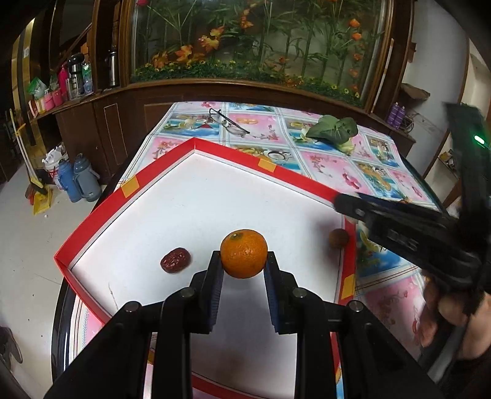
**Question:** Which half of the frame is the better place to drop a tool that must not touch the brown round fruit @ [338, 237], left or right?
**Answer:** left

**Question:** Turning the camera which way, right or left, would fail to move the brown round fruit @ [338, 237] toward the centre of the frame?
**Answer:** left

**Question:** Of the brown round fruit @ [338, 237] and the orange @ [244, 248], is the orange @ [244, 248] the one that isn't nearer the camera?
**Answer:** no

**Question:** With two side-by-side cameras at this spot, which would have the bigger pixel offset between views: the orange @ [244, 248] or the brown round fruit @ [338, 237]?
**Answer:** the orange

